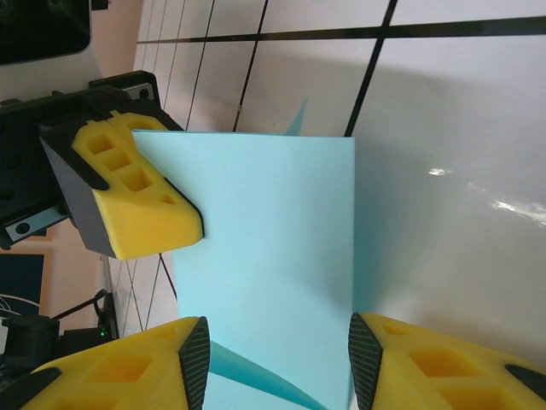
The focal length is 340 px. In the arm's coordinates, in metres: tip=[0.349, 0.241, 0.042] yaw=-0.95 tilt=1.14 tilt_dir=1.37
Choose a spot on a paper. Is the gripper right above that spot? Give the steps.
Paper: pixel (268, 275)
Where the gripper would land: (334, 328)
Gap right in the picture ~ -0.018 m
Gap up in the picture ~ 0.018 m
Picture right, in the arm's axes = (cos(yaw), sin(yaw)) = (cos(-0.95), sin(-0.95)) = (0.582, -0.813)
Picture up, in the arm's axes = (-sin(yaw), cos(yaw)) = (0.813, 0.582)
Move = gap right * picture right + gap up * picture up = -0.018 * (0.582, -0.813) + 0.018 * (0.813, 0.582) = (0.004, 0.025) m
Goal = tip + move = (0.349, 0.241) + (0.004, 0.025) = (0.353, 0.266) m
Distance to move = sqrt(0.004**2 + 0.025**2) = 0.025 m
Lined up (within 0.02 m)? 0.025 >= 0.02, so no
